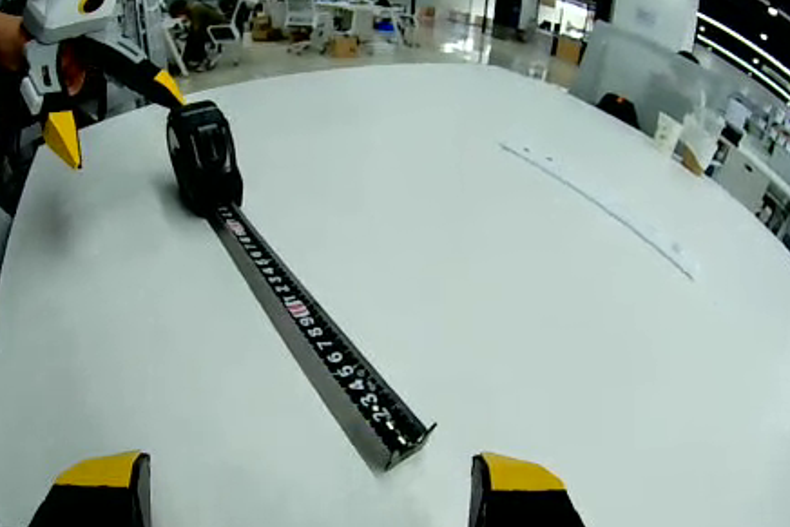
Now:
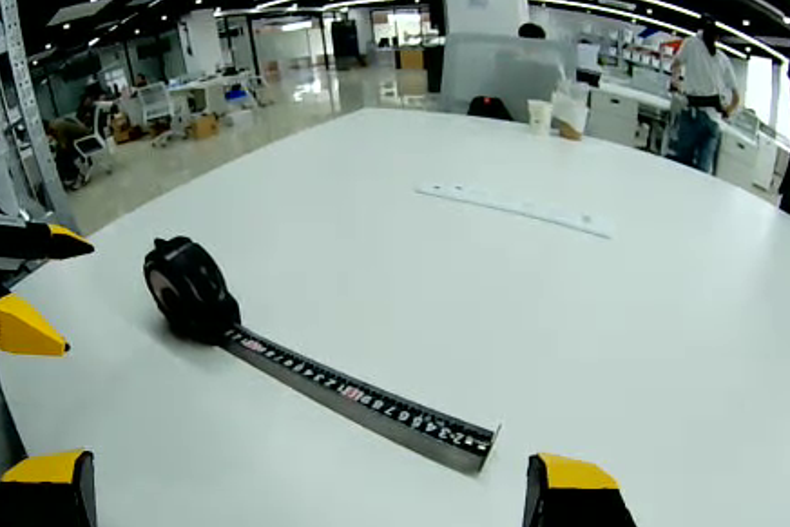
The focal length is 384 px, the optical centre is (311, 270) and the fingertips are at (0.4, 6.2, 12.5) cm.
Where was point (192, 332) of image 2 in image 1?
[188, 199]
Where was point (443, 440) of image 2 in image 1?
[360, 409]
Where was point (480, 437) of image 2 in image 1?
[407, 426]
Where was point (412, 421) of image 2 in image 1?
[341, 367]
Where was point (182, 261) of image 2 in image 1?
[195, 120]
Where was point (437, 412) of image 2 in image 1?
[375, 370]
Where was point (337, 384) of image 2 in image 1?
[288, 294]
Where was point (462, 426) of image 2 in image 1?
[394, 402]
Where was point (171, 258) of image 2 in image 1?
[186, 115]
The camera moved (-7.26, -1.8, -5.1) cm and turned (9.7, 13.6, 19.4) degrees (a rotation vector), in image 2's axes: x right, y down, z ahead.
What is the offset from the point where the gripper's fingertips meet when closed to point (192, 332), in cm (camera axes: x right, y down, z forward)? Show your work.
In image 1: (188, 199)
Lens distortion: small
With the camera's turn undone = (188, 199) rotated by (-9.7, -13.6, -19.4) degrees = (72, 326)
Shift in x = 72 − 192 = -120 px
Pixels from centre = 72 − 311 = -239 px
Depth = (focal length × move right − pixels from centre × move ahead) / shift = (384 × (-7.26) − (-239) × (-5.1)) / (-120) = (-2787.84 − 1218.9) / (-120) = -4006.74 / (-120) = 33.4 cm
Right of the camera ≈ -10.7 cm
Down from the camera ≈ 5.6 cm
From the fingertips = (right, down, depth) − fingertips = (-10.7, 5.6, 33.4) − (0.4, 6.2, 12.5) = (-11.1, -0.6, 20.9) cm
Between the fingers? no
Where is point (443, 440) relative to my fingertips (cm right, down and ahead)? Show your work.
In image 1: (360, 409)
Lens distortion: too large to triangulate
Depth ≈ 21.0 cm
Right of the camera ≈ 8.1 cm
Down from the camera ≈ 10.5 cm
From the fingertips = (right, down, depth) − fingertips = (8.1, 10.5, 21.0) − (0.4, 6.2, 12.5) = (7.7, 4.3, 8.5) cm
Between the fingers? no
